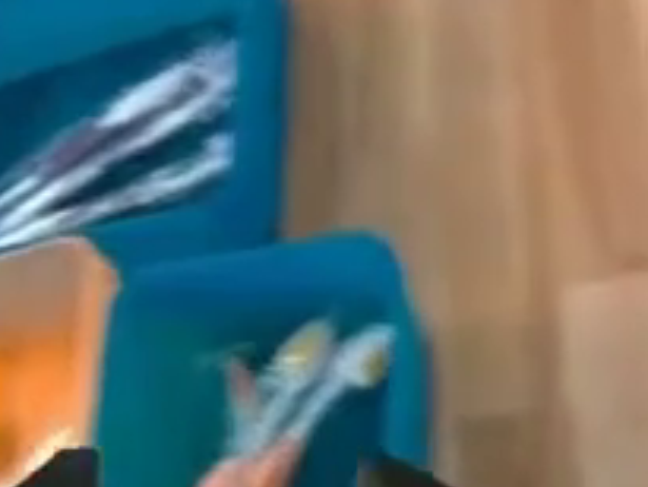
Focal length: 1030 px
> What distance is pixel (128,33) from the camera at? Measure in mm. Digits only.
589
> How far away does pixel (450,267) sit from the point where this was shot? Measure in mm. Digits only.
447
> depth of pixel (102,30)
Measure in mm. Digits only.
588
> How far is pixel (184,229) from pixel (450,267)? Measure in mm. Digits only.
113
